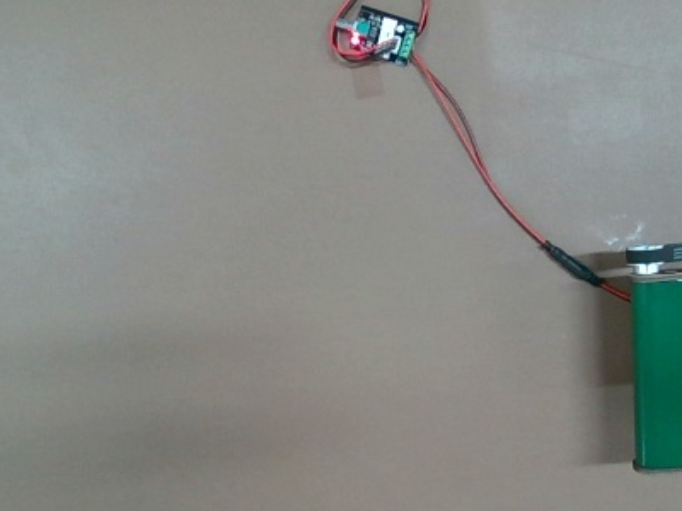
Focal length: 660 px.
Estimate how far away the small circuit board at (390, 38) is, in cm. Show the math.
Physical span ≈ 5.3 cm
Endpoints: (350, 26), (413, 45)
Apparent span = √((413 - 350)² + (45 - 26)²) = 66 px
Depth = focal length · physical span / apparent span = 660 · 5.3 / 66 = 53.0 cm
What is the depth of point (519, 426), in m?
0.58
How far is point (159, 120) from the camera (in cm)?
54.8
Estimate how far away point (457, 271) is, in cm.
56.3
